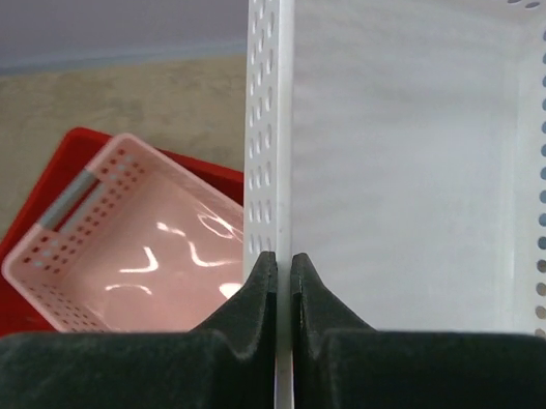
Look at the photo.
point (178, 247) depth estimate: 51.6 centimeters
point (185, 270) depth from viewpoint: 50.3 centimeters
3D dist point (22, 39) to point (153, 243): 47.8 centimeters
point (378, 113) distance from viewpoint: 23.3 centimeters
